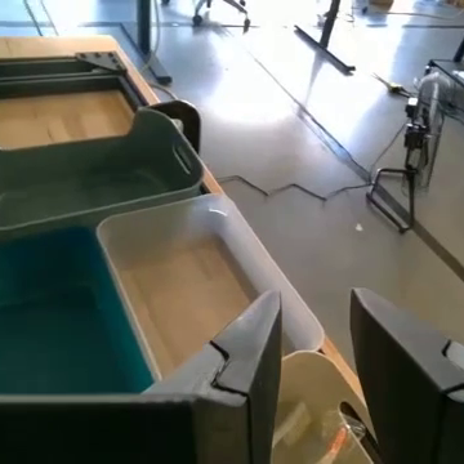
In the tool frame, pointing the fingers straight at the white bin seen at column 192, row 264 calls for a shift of 10.1 cm to the left and 12.4 cm down.
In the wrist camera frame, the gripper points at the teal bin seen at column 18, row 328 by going down.
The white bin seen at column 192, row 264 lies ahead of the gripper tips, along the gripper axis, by 28.6 cm.
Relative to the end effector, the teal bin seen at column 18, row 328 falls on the left.
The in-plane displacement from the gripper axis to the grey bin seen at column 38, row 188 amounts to 27.0 cm to the left and 5.7 cm down.
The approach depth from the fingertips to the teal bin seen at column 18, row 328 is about 19.5 cm.
